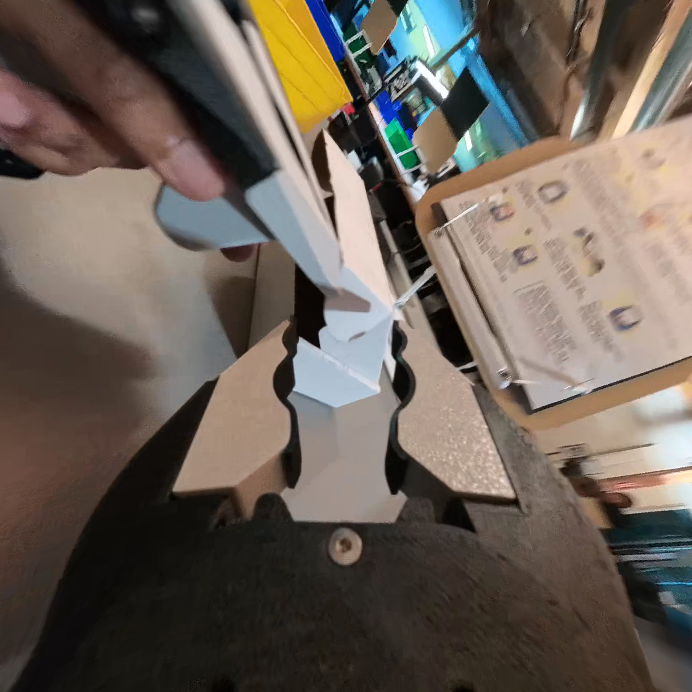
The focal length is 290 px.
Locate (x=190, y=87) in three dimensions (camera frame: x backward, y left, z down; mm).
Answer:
(-68, 37, -61)

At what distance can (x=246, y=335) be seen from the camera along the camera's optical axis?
227 millimetres

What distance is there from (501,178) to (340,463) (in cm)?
40.4

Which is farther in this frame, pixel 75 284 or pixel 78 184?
pixel 78 184

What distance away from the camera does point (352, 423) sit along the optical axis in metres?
0.298

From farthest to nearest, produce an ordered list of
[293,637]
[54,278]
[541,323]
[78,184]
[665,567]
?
[665,567]
[541,323]
[78,184]
[54,278]
[293,637]

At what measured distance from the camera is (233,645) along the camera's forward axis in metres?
0.040

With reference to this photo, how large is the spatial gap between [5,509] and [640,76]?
495.1 cm

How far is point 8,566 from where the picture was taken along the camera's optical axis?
9.7cm

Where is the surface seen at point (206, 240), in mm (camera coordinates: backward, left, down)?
(-114, 55, -42)

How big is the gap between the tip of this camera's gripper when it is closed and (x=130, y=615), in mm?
127

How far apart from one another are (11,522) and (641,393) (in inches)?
19.90

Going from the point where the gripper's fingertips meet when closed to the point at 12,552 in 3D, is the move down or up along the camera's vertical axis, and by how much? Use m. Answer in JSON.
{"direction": "down", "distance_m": 0.085}

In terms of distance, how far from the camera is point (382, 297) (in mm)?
165

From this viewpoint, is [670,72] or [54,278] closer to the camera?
[54,278]

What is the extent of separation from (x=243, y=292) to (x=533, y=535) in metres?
0.238

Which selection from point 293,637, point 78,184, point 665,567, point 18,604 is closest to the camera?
point 293,637

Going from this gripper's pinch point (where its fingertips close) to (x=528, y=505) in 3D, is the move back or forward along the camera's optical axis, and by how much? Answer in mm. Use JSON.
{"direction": "back", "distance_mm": 93}

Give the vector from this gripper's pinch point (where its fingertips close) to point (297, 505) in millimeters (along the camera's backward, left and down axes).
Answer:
(-50, 34, 125)

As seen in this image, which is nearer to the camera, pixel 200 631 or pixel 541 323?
pixel 200 631

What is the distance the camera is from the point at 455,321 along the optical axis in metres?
2.260

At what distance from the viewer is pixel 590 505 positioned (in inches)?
133.37

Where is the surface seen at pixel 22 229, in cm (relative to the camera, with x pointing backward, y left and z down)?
(-13.7, 15.3, -5.5)

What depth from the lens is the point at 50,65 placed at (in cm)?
7.3

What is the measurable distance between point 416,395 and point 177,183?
0.322ft

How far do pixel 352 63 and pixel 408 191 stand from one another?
1087mm

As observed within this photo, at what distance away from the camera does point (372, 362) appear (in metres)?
0.233
